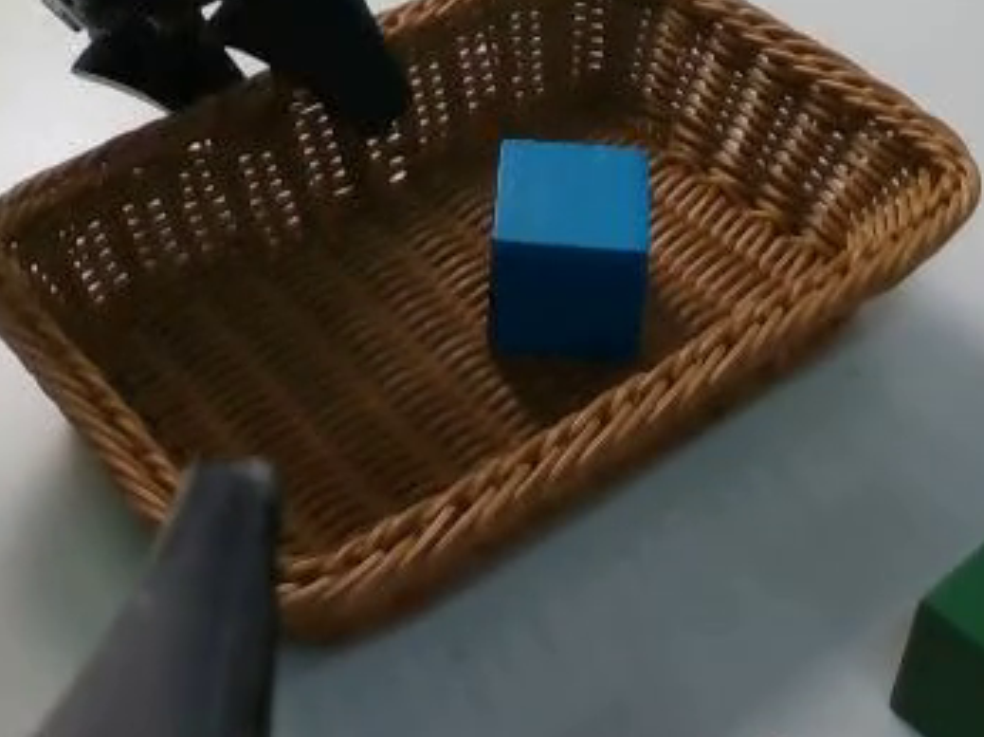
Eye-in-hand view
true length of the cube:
7.1 cm
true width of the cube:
4.8 cm
